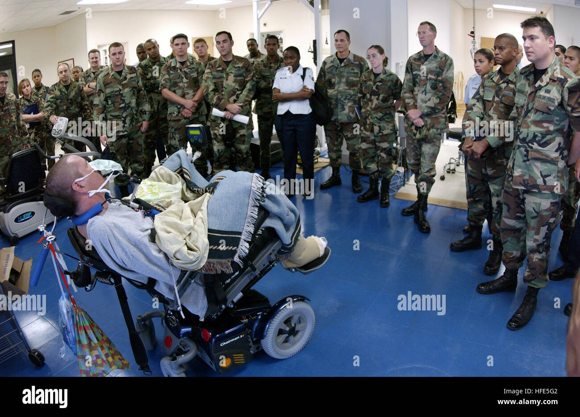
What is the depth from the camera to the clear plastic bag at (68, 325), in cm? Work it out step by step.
Edge pixels: (64, 292), (67, 359)
Real size across the view ≈ 33.6 cm
Size in the image = √((67 − 64)² + (359 − 292)²) = 67 px
Focal length ≈ 450 px
Distance = focal length × real size ÷ size in the image = 450 × 33.6 ÷ 67 = 225.7 cm
